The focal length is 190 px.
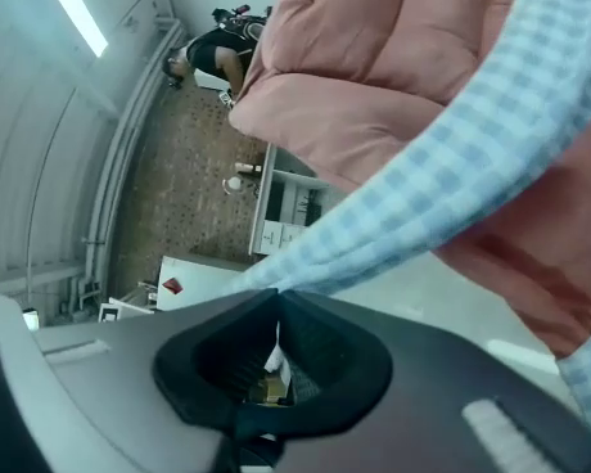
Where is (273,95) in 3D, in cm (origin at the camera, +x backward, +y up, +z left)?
(-24.2, 21.3, 3.3)

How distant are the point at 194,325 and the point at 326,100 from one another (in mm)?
260

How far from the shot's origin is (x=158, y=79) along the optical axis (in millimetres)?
1738

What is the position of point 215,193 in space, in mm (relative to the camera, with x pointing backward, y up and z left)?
(-2203, 505, 987)

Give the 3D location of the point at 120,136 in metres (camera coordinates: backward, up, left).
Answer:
(-1.524, 1.048, 2.039)

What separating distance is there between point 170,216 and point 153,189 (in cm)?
42.2

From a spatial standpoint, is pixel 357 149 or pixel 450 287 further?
pixel 450 287

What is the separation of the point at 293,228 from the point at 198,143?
5.447 feet

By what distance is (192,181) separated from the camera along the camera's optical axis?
212.6 cm

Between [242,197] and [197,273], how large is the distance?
3.494 ft

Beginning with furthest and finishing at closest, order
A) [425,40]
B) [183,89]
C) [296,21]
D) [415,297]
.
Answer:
1. [183,89]
2. [415,297]
3. [296,21]
4. [425,40]

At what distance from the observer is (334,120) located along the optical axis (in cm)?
19.8

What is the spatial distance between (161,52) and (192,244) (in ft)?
8.843

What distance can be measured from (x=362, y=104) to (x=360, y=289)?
1.308 m

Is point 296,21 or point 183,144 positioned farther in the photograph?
point 183,144

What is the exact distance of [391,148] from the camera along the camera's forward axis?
17.1cm

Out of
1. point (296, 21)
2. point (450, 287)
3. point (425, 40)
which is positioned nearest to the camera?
point (425, 40)

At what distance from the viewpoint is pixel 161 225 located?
2.079 m

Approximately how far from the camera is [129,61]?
51.90 inches

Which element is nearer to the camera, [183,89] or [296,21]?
[296,21]

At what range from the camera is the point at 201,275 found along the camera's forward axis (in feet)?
5.440

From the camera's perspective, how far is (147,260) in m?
2.067

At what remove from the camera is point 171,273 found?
1592mm
